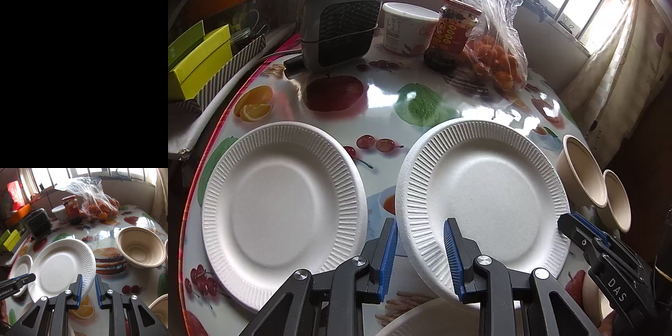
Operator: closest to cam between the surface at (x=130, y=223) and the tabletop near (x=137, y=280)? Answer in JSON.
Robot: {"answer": "tabletop near (x=137, y=280)"}
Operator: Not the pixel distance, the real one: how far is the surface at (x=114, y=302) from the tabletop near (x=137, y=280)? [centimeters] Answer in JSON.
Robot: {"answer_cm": 12.1}
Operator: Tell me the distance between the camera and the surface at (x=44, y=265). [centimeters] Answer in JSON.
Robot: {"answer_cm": 19.2}
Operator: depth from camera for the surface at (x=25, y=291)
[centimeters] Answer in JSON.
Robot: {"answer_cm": 18.3}
